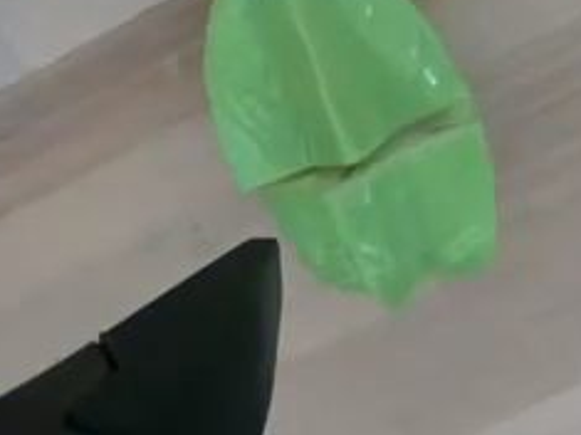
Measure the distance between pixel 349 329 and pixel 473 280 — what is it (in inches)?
1.32

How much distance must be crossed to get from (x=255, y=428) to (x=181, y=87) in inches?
3.94

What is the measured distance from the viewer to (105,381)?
0.070 meters

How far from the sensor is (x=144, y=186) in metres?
0.189

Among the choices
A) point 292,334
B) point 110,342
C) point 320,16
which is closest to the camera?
point 110,342

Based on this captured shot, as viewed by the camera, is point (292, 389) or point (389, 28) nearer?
point (389, 28)

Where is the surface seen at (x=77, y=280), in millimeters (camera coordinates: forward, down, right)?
(200, 14, -50)

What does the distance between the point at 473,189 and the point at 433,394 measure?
0.089 m

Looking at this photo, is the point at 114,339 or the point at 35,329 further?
the point at 35,329

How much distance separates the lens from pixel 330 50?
0.141 metres

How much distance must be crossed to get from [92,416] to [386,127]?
89 millimetres

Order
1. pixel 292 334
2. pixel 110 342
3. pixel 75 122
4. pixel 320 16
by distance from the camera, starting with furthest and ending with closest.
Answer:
pixel 292 334
pixel 75 122
pixel 320 16
pixel 110 342

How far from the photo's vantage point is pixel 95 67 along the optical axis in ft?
0.581

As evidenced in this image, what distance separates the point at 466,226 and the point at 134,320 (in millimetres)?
77

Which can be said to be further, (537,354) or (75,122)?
(537,354)

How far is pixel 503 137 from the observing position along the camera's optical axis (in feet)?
0.597

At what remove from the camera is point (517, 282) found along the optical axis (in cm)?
19.9

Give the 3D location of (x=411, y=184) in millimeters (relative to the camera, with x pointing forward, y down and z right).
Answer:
(141, -6, 22)

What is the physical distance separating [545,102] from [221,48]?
7.8 centimetres

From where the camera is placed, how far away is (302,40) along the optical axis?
0.465ft

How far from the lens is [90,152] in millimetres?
186

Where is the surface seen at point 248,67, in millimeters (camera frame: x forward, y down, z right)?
(145, -27, -7)

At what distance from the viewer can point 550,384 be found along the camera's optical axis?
8.36 inches
